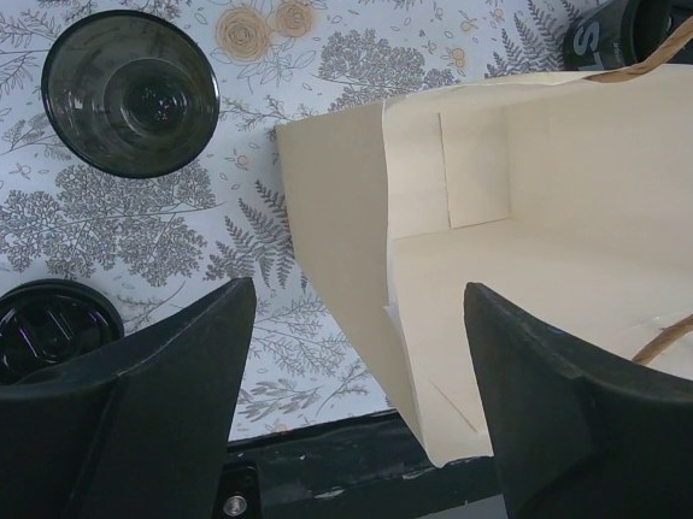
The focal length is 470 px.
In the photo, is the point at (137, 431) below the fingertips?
yes

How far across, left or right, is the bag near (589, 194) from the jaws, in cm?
right: 16.4 cm

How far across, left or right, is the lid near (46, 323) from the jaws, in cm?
left: 22.1 cm

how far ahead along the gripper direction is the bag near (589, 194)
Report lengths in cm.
about 15.7 cm

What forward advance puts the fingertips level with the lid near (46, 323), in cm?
about 7.9 cm

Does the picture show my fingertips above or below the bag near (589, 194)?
below

